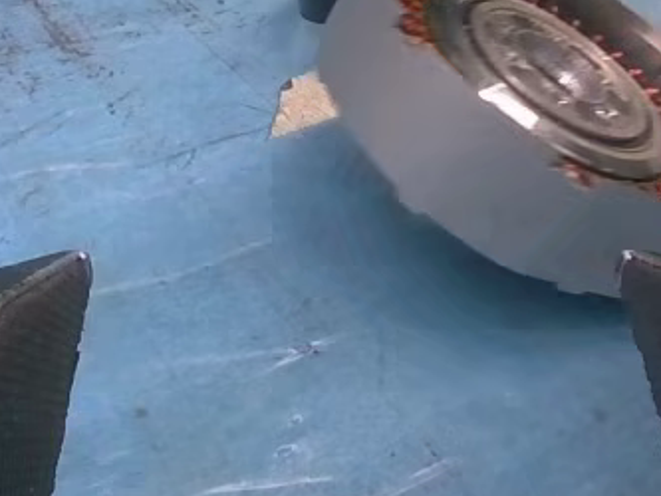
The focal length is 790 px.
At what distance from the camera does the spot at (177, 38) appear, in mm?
Estimated at 247 millimetres.
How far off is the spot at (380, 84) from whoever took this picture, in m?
0.149 metres or so.
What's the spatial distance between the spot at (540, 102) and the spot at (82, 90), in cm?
The distance is about 13.3 centimetres.
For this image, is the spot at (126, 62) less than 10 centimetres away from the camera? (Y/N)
N
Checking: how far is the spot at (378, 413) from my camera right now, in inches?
I'd say 5.6 inches.
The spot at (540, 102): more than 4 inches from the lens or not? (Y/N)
Y
